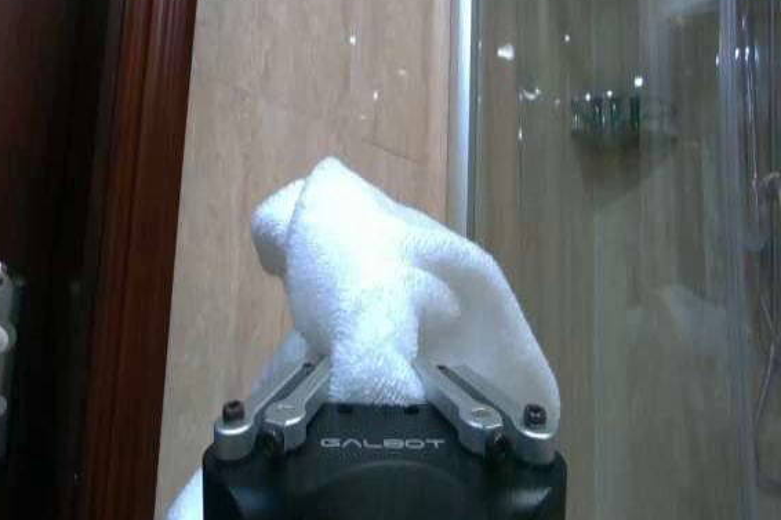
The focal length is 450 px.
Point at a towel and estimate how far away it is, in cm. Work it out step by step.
Position in the image: (387, 288)
Edges: (399, 402), (413, 210)
Apparent size = sqrt((413 - 399)^2 + (402 - 210)^2) = 193 px
Physical size ≈ 7.2 cm
Depth = focal length * physical size / apparent size = 450 * 7.2 / 193 = 16.8 cm
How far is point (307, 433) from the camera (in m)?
0.126
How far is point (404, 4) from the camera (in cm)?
73.1
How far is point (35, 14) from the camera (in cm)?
44.0
